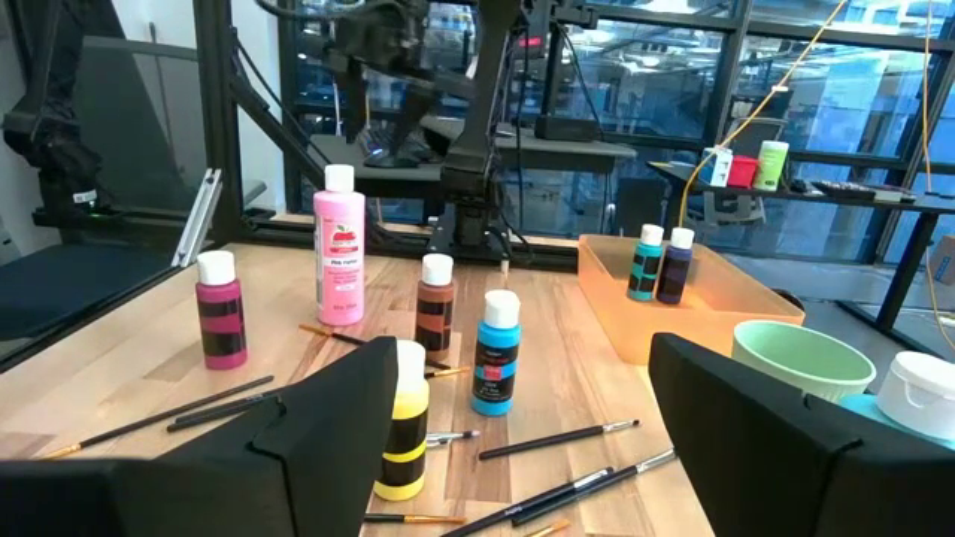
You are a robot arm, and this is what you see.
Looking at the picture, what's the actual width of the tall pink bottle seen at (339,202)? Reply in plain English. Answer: To fit around the tall pink bottle seen at (339,202), the fingers should spread 4.6 centimetres.
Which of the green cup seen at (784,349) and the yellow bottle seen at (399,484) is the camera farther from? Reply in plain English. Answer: When the green cup seen at (784,349) and the yellow bottle seen at (399,484) are compared by camera distance, the farther is the green cup.
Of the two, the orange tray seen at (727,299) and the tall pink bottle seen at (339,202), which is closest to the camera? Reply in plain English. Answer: Of the orange tray seen at (727,299) and the tall pink bottle seen at (339,202), the shallower in depth is the tall pink bottle.
